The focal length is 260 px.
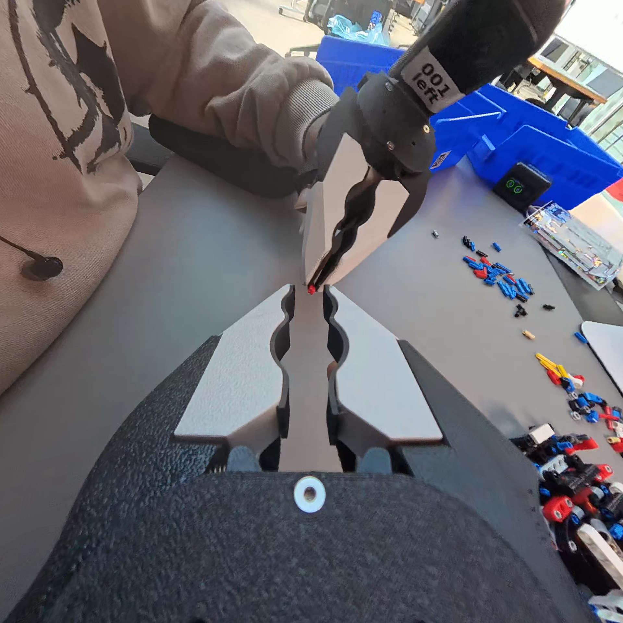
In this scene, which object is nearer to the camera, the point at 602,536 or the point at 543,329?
the point at 602,536

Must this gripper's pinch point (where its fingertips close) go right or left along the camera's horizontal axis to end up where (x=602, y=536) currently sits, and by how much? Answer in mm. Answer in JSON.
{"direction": "right", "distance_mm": 188}

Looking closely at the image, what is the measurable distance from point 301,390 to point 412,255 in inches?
9.07

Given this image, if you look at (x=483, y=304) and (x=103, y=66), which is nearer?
(x=103, y=66)

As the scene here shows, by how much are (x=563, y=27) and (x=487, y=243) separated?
2.904 m

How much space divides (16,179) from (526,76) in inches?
149.26

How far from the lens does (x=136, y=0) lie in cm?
21.4

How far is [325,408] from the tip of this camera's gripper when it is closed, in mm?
97

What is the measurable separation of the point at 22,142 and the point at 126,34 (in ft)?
0.603

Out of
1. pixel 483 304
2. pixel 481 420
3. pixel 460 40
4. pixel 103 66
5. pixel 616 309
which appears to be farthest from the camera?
pixel 616 309

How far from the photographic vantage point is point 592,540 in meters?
0.162

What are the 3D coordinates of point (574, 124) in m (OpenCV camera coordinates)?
(2.800, -1.995, 2.783)

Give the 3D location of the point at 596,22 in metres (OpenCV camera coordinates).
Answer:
(2.008, -2.035, 1.841)

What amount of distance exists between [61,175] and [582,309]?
23.77 inches

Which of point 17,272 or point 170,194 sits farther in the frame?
point 170,194

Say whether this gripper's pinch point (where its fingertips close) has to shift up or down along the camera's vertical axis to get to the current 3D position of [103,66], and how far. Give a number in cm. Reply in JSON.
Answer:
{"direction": "up", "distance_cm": 16.5}

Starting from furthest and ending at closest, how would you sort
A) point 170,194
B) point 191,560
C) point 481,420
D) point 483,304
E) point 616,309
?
point 616,309
point 483,304
point 170,194
point 481,420
point 191,560

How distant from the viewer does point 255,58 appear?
245mm

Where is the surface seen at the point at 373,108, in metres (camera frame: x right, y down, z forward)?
(0.041, -0.136, 0.175)

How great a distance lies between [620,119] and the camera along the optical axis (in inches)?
150.18

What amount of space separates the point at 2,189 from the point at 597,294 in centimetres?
69.0

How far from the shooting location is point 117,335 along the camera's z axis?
17.8cm

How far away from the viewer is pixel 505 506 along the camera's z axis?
0.052 m

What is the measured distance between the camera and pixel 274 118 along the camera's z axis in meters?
0.251

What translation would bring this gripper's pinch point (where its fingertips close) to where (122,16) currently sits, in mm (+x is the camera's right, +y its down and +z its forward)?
(-159, -234, 67)

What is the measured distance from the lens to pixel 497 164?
20.44 inches

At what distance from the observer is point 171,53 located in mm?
252
